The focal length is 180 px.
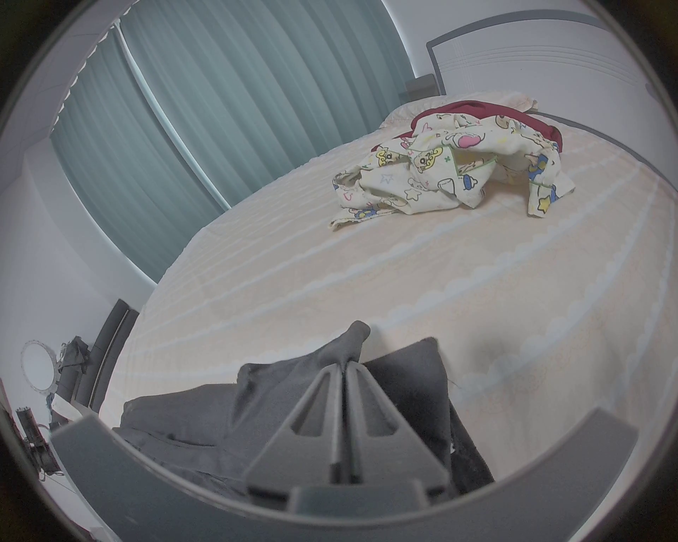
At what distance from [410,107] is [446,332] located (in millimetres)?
1049

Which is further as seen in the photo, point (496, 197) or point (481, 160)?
point (496, 197)

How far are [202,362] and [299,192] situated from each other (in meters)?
0.53

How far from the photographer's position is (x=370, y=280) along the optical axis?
198 mm

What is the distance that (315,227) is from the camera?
33.5cm

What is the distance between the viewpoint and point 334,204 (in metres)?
0.37

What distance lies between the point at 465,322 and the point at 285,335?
7.02 inches

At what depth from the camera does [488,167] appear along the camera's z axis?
0.16 m

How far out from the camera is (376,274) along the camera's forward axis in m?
0.20

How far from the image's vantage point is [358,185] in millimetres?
292

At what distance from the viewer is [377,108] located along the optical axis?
1084 mm

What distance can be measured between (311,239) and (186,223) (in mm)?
1784

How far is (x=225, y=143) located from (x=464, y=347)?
1.67 meters

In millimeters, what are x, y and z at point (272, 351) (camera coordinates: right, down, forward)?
(-73, 89, 186)

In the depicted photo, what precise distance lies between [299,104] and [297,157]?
398 millimetres

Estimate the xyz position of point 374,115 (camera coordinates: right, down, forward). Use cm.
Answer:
(27.3, -118.5, 111.7)

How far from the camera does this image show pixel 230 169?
1189 mm

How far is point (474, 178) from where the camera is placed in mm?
171

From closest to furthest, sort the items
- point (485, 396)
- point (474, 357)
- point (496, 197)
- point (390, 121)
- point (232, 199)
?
point (485, 396) < point (474, 357) < point (496, 197) < point (390, 121) < point (232, 199)

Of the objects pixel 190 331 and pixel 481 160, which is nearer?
pixel 481 160

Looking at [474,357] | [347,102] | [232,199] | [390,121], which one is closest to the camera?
[474,357]

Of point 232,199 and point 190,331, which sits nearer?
point 190,331

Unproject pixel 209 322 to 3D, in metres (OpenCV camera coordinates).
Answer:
(-0.231, 0.091, 0.280)
